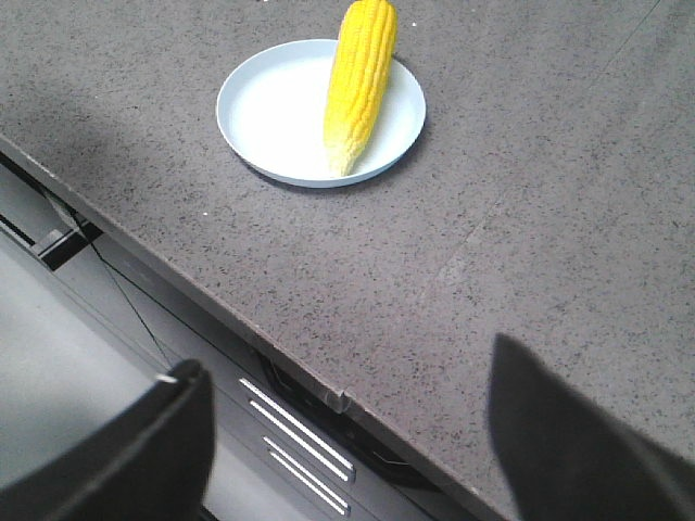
* **gripper line-up move for the corn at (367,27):** 0.6 inches to the right and 3.4 inches up
* **end effector approach offset of the corn:** 16.0 inches
* **forward distance from the jaw tips along the tool axis to the plate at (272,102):** 16.3 inches
* **wrist-cam end effector alignment to the plate:** 2.9 inches to the left and 0.9 inches up
